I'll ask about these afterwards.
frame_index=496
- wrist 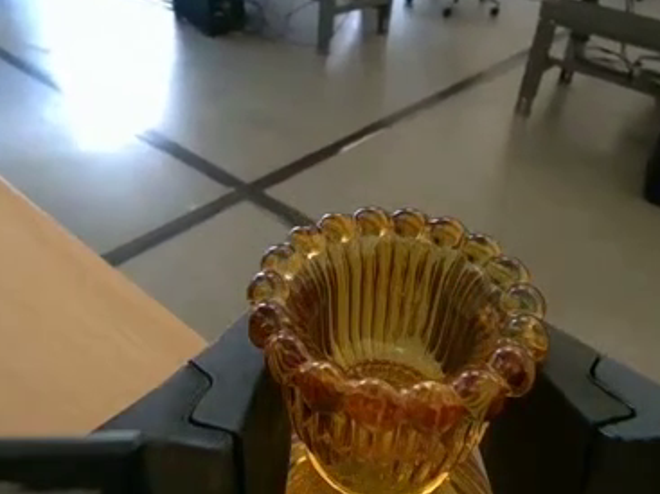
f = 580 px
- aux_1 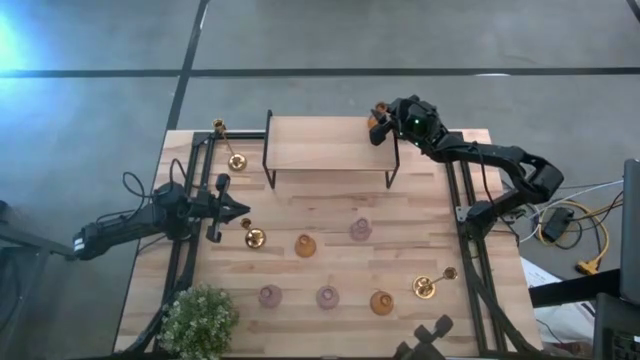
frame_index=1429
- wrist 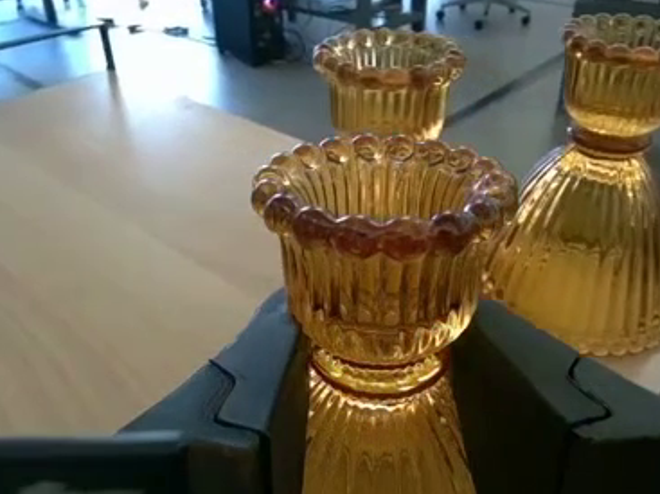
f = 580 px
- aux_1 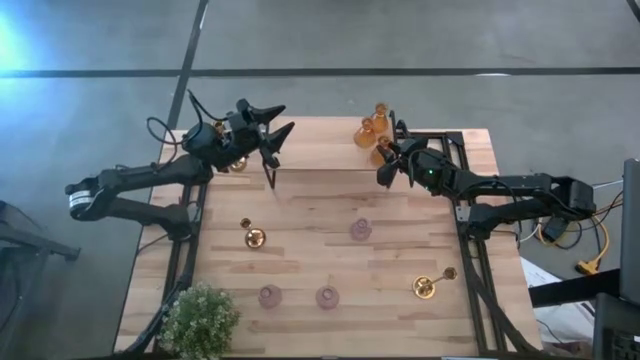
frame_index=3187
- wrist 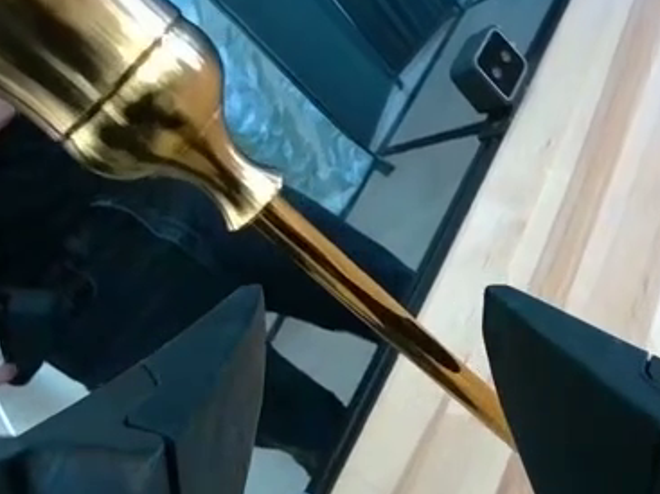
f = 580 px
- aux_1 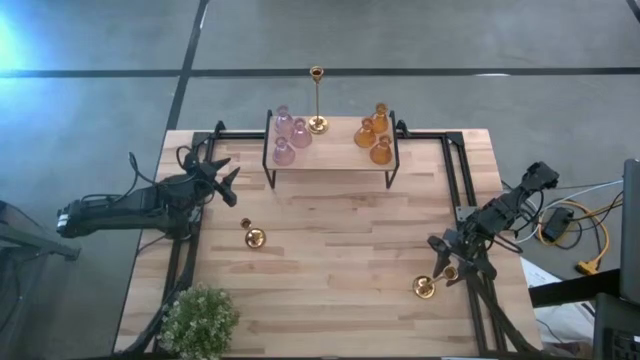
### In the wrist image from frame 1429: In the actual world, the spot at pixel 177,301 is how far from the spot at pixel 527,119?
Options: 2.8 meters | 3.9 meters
2.8 meters

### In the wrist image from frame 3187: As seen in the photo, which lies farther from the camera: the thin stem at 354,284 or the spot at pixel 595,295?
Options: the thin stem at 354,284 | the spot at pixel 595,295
the spot at pixel 595,295

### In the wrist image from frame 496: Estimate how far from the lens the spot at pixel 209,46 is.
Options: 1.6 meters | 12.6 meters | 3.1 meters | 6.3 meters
3.1 meters

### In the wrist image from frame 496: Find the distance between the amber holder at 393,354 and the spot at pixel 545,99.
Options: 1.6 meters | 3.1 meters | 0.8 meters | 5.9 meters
3.1 meters

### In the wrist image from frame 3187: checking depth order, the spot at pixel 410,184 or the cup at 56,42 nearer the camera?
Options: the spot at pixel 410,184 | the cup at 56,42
the cup at 56,42

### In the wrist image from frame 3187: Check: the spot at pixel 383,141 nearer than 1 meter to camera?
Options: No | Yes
No

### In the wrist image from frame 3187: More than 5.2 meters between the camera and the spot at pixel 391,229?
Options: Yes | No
No

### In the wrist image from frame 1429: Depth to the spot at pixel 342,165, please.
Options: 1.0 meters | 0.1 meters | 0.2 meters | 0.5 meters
0.1 meters

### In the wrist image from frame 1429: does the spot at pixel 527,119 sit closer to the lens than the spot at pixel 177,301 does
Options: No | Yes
No

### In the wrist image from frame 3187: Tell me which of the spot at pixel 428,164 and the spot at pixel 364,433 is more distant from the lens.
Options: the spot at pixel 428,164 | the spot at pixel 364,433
the spot at pixel 428,164

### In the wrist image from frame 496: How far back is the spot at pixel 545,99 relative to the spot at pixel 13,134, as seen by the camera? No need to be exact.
0.6 meters

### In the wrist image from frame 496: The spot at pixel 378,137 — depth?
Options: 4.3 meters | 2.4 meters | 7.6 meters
2.4 meters

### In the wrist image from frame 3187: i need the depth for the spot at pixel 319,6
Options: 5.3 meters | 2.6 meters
2.6 meters

